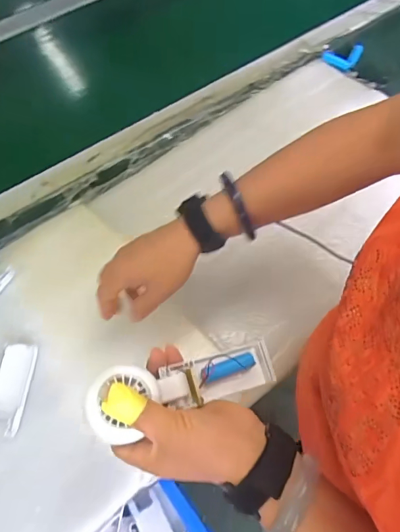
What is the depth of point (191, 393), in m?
0.33
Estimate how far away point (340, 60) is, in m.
0.73
